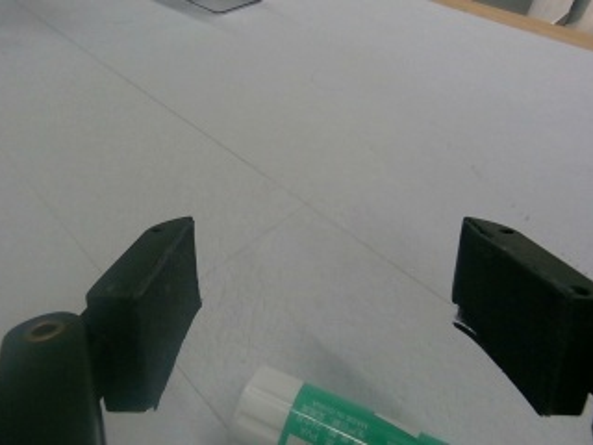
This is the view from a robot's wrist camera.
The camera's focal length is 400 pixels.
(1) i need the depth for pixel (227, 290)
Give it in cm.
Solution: 16.8 centimeters
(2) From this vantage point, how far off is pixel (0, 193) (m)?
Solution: 0.202 meters
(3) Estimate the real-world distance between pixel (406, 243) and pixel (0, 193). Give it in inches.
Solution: 8.1 inches
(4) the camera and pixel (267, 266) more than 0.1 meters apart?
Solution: yes
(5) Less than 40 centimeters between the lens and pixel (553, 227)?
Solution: yes
